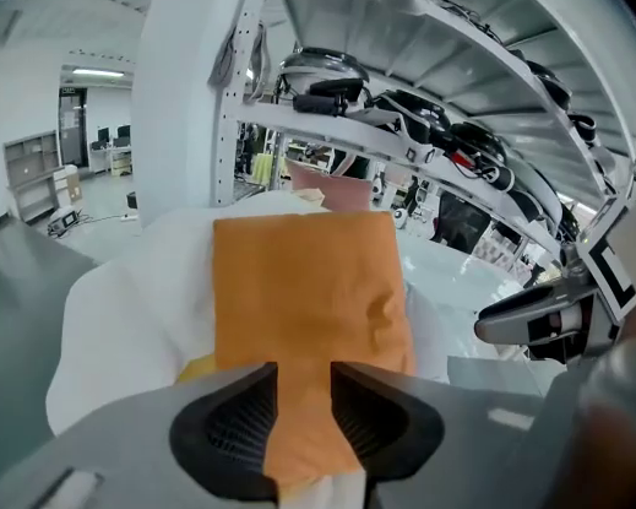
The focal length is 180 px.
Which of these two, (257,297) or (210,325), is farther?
(210,325)

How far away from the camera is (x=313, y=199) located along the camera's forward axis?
95.0 centimetres

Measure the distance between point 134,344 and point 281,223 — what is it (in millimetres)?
368

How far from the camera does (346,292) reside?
0.972 ft

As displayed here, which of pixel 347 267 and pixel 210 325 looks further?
pixel 210 325

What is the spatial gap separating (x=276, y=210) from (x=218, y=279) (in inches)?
8.21

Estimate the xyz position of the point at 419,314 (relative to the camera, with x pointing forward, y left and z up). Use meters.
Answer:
(0.418, -0.255, -0.144)

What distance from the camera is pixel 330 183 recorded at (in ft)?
3.64

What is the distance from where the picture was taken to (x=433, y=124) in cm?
44.5

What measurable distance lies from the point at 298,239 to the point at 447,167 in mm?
444

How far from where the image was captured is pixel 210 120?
39.4 centimetres

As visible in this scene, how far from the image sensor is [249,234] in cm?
33.1

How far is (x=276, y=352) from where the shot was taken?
245mm

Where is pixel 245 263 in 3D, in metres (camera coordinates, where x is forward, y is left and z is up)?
(0.301, 0.123, -0.013)

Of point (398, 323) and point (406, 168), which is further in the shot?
point (406, 168)

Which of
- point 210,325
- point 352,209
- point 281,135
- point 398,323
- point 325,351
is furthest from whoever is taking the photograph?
point 352,209

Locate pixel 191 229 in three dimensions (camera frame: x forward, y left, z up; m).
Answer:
(0.345, 0.267, 0.058)

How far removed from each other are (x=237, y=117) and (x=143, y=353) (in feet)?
1.93

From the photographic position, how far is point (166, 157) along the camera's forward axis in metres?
0.36

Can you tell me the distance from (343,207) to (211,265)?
38.07 inches

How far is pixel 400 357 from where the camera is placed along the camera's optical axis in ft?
0.86

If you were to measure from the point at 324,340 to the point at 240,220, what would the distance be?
10.88 inches

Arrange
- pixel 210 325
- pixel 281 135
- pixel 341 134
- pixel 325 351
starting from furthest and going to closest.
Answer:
1. pixel 281 135
2. pixel 341 134
3. pixel 210 325
4. pixel 325 351
